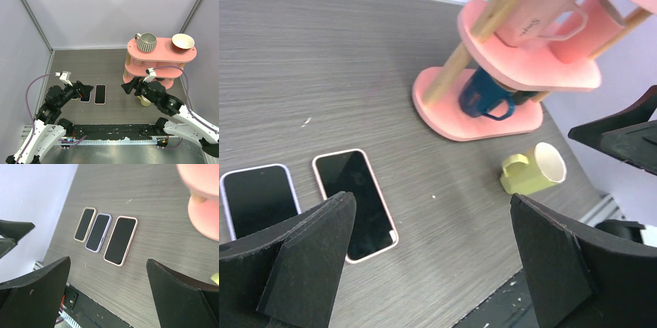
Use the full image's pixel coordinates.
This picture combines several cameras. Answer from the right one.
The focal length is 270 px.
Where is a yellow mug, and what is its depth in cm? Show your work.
Pixel: (534, 170)
Edges: (501, 182), (562, 158)
Apparent size = sqrt((562 - 501)**2 + (182 - 158)**2) = 66 px
Actual size ~ 12.7 cm
Depth = focal length * actual size / apparent size = 270 * 12.7 / 66 = 52.0 cm
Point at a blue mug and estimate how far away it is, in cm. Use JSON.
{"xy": [484, 97], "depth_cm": 50.5}
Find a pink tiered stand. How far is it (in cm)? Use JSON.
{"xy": [458, 128], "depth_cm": 54.0}
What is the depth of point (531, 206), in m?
0.117
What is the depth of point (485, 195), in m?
0.540
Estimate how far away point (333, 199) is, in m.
0.125
